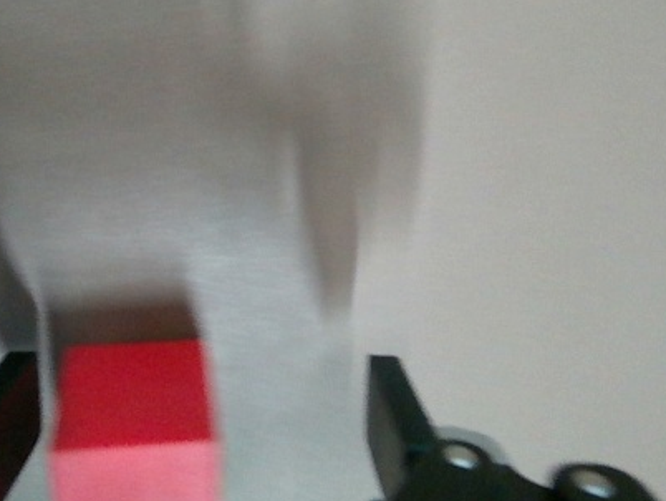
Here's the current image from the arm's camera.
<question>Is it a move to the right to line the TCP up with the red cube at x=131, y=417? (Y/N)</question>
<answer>N</answer>
